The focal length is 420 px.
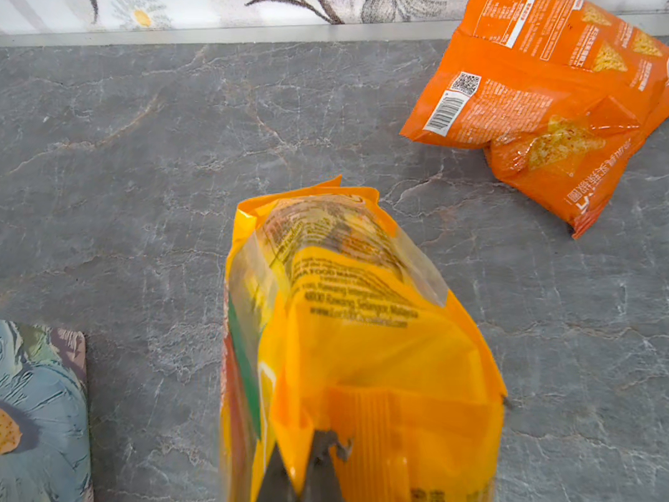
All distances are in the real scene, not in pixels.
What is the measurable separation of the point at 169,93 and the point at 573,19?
332 millimetres

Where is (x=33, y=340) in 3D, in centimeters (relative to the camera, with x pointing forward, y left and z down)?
(26.7, 20.2, 5.6)

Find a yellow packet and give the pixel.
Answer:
(365, 323)

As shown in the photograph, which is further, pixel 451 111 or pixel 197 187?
pixel 197 187

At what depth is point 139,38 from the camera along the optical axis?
1.419ft

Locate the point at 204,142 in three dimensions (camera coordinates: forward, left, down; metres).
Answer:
(0.363, 0.118, -0.092)

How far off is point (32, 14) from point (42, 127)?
0.164m

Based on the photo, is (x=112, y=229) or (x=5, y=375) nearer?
(x=5, y=375)

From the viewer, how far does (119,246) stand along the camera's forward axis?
346 mm

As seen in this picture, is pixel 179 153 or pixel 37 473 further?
pixel 179 153

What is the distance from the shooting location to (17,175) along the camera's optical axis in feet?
1.320

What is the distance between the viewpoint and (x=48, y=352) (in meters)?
0.273

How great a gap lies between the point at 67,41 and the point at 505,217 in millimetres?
508

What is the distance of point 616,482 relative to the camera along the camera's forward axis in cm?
23.6

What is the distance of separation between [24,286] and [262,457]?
1.232 feet

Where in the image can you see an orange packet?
(553, 85)

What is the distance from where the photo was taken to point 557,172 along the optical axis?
270 millimetres

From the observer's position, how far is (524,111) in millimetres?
267

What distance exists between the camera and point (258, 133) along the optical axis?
35.4cm
